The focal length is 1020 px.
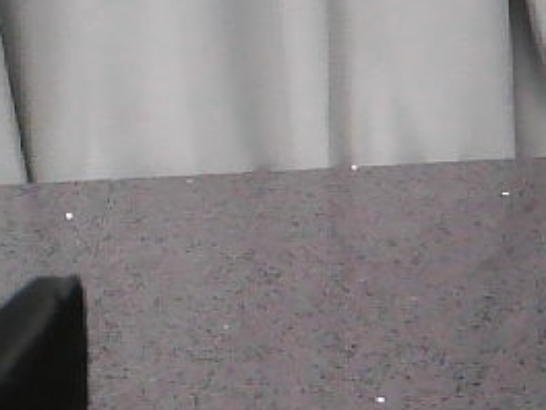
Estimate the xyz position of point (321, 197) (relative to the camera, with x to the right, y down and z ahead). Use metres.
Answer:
(0.036, -0.005, 0.760)

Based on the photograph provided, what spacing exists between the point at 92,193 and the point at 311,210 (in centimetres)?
16.7

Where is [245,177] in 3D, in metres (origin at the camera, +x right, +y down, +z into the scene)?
(-0.022, -0.022, 0.793)

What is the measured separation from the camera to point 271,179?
788mm

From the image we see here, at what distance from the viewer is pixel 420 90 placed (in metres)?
0.781

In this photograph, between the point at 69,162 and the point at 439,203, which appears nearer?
the point at 439,203

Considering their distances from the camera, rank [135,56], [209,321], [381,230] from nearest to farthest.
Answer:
[209,321], [381,230], [135,56]

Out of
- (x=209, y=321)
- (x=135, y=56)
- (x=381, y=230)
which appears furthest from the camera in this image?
(x=135, y=56)

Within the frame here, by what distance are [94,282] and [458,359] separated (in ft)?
0.791

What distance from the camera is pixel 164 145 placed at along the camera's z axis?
79.7 cm

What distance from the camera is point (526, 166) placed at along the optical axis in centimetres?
78.7

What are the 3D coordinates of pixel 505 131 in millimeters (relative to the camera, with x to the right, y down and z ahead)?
(181, -57, 787)

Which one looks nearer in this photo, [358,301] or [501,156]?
[358,301]

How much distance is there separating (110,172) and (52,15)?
131 mm

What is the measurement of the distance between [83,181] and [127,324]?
190 mm

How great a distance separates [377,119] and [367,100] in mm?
18

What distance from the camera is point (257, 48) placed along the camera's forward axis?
761 mm

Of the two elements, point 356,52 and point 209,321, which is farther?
point 356,52

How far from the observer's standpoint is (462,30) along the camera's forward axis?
74.9cm

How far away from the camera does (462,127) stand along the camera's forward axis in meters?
0.790

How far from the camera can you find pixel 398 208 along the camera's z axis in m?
0.743

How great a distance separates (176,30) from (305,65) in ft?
0.328

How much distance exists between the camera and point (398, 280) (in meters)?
0.666
